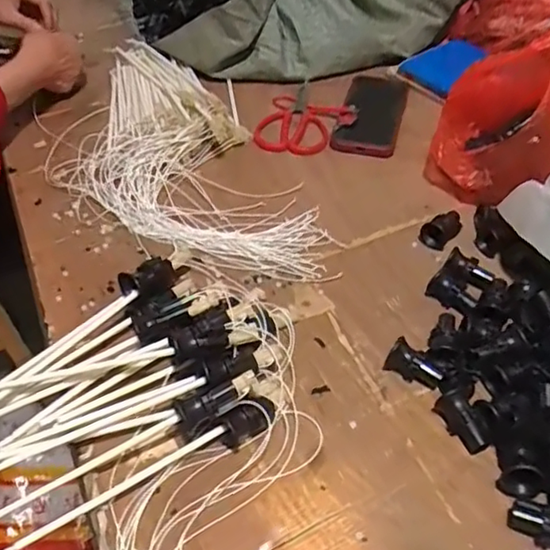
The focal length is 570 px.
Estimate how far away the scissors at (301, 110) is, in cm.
74.3
